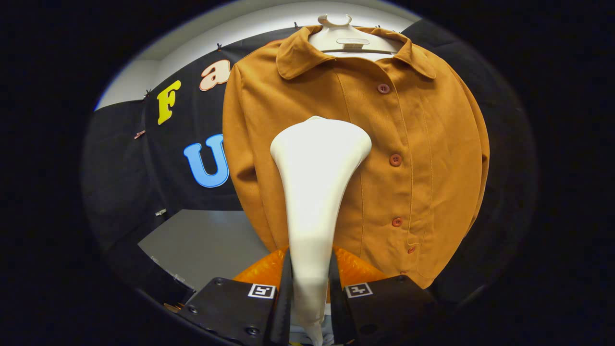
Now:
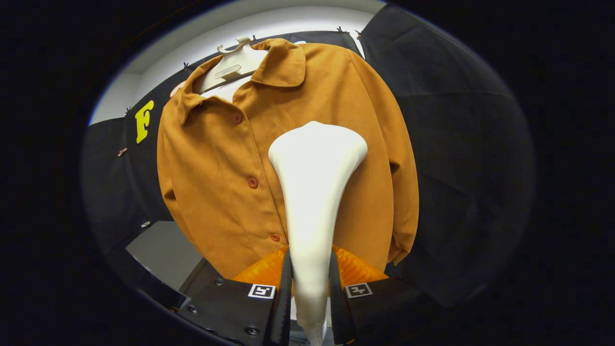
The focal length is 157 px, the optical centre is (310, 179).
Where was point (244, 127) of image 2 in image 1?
[393, 99]
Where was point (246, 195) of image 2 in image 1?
[386, 174]
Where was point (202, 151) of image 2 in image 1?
[328, 115]
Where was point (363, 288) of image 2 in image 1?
on the gripper
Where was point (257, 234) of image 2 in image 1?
[381, 221]
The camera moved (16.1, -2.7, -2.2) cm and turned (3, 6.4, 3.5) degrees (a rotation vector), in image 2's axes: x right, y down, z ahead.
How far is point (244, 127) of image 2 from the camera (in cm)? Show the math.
Match in image 1: (393, 99)
Lens distortion: too large to triangulate
Depth: about 18.2 cm
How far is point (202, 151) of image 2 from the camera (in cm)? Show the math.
Match in image 1: (328, 115)
Lens distortion: too large to triangulate
Depth: about 19.6 cm
